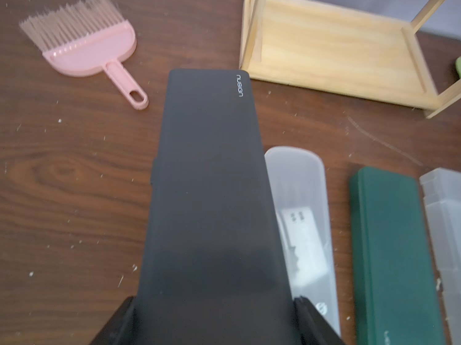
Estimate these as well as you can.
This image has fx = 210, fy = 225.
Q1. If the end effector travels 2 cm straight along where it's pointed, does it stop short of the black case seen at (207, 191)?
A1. Yes.

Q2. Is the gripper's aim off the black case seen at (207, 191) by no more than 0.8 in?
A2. No.

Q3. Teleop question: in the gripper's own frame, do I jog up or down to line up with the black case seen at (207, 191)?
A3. Up.

